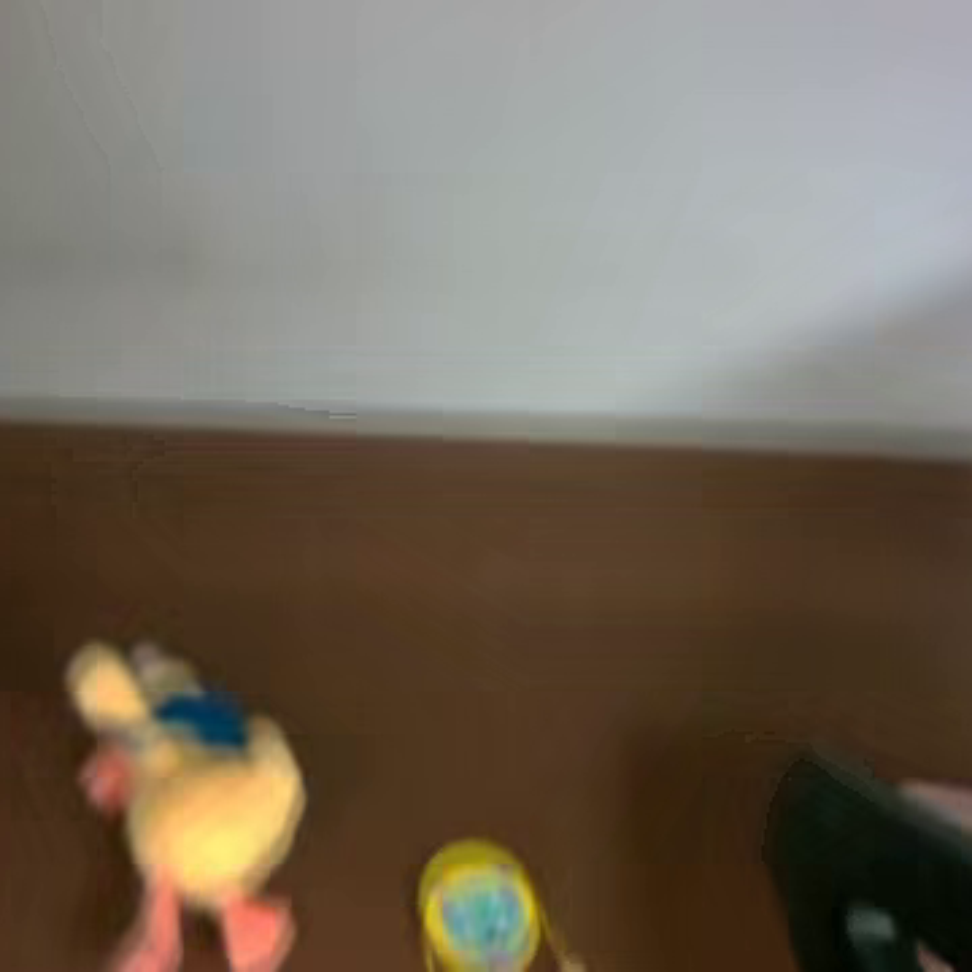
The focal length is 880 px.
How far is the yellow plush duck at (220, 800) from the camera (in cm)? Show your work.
Physical size: about 7.6 cm
Edge pixels: (126, 817), (299, 787)
Size in pixels = sqrt((299 - 126)^2 + (817 - 787)^2) = 176 px
Depth = focal length * physical size / size in pixels = 880 * 7.6 / 176 = 38.0 cm
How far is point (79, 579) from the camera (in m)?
0.535
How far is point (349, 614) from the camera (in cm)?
51.3
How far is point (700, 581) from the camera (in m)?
0.529
